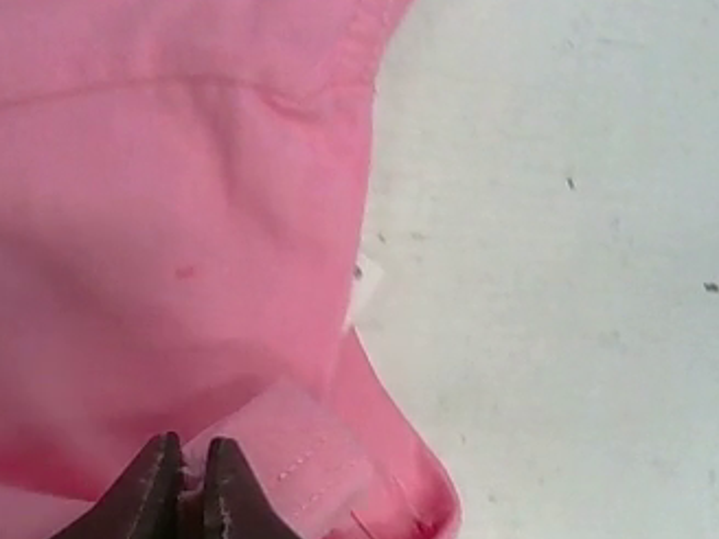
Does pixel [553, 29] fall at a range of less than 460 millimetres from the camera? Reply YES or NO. YES.
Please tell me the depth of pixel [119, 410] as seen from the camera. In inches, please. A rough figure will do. 7 inches.
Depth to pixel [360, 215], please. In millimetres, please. 186 millimetres.
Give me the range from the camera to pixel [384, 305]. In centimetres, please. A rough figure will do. 21 centimetres.
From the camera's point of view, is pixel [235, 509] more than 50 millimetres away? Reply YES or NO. YES.
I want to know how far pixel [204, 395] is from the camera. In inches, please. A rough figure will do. 7 inches.
